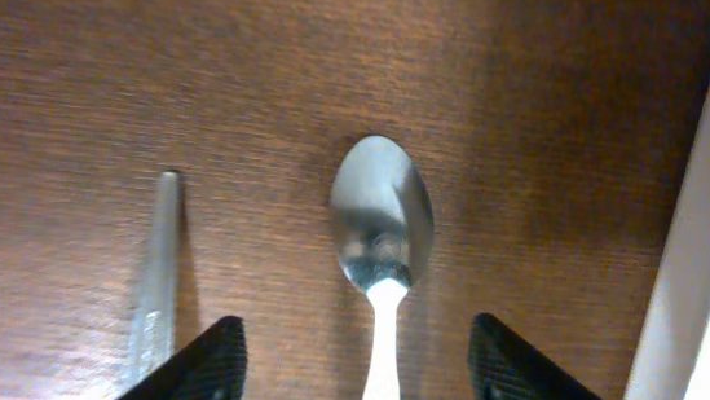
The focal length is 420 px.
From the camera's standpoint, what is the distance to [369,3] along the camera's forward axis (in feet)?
0.359

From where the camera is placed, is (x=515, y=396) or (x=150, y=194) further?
(x=150, y=194)

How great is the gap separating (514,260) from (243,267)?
0.260 feet

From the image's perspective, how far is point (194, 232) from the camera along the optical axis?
0.123 m

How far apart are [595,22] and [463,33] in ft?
0.115

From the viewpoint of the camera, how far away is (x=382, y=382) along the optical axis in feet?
0.427

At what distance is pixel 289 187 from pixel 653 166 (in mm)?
103

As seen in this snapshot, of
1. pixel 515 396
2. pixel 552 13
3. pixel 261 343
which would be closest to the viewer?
pixel 515 396

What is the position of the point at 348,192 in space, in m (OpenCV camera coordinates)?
(-0.002, -0.002, 0.117)

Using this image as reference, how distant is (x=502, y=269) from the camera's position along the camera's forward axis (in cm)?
12.2

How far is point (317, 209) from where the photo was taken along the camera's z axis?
0.121 meters

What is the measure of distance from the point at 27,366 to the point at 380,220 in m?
0.121

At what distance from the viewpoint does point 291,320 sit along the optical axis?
128 mm

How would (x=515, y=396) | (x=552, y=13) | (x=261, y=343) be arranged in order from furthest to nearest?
(x=261, y=343) → (x=552, y=13) → (x=515, y=396)

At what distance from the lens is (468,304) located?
12.5 cm

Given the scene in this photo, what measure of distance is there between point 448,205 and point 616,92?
0.055m

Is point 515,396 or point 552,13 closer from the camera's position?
point 515,396

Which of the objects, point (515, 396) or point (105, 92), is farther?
point (105, 92)

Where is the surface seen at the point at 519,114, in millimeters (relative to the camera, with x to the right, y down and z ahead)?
(45, -23, 114)

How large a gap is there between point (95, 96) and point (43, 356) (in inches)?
3.28

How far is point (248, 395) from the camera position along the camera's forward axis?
0.436 ft

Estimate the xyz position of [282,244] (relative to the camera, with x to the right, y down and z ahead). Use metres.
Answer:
(-0.021, 0.013, 0.123)

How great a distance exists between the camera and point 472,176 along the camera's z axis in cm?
11.7
